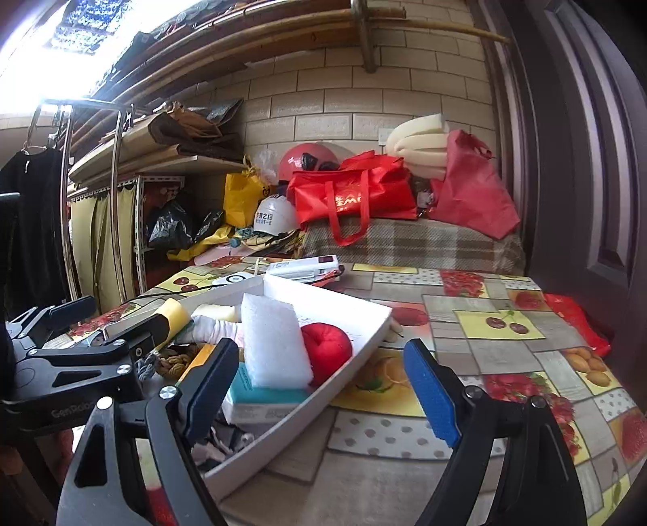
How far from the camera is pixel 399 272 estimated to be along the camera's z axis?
0.557 meters

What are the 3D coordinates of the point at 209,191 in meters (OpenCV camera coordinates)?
(-0.572, -0.420, 1.138)

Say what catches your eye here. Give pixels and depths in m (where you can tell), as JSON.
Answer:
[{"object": "red ball", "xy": [327, 347], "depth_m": 0.221}, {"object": "teal-topped pack", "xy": [263, 398], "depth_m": 0.160}, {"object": "white foam block", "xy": [275, 344], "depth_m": 0.191}, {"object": "dark door", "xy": [586, 202]}]

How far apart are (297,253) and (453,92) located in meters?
1.017

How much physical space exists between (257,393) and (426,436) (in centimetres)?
14.4

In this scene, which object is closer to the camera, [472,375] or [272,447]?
[272,447]

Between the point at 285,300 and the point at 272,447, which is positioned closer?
the point at 272,447

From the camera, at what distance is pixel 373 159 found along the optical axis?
740 millimetres

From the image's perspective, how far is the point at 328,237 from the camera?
0.778 meters

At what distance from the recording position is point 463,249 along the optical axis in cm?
64.3

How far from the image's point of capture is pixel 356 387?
0.768 ft

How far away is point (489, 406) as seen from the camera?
6.2 cm

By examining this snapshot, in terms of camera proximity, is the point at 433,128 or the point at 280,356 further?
the point at 433,128

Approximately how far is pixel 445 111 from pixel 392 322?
1.011 m

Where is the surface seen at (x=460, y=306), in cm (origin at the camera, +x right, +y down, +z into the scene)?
(25.6, 6.1, 40.7)

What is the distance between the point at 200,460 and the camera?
11.2 cm

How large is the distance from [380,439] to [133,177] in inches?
47.55

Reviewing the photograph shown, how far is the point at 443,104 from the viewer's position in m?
0.819
